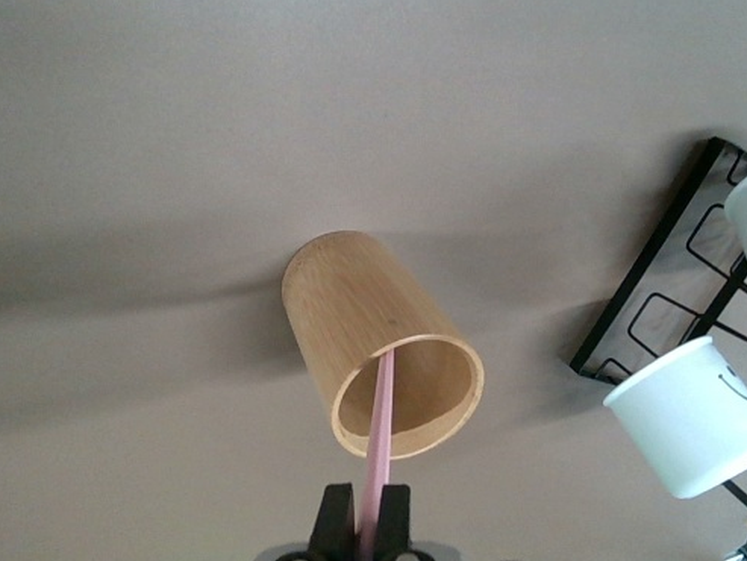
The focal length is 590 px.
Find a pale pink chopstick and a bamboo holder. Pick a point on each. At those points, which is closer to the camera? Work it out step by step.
Pale pink chopstick: pixel (381, 426), depth ≈ 19.9 cm
Bamboo holder: pixel (353, 300), depth ≈ 30.8 cm
Comparison: 19.9 < 30.8
Closer to the camera: pale pink chopstick
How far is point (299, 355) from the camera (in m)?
0.41
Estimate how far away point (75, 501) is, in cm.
40.0
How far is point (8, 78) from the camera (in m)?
0.27
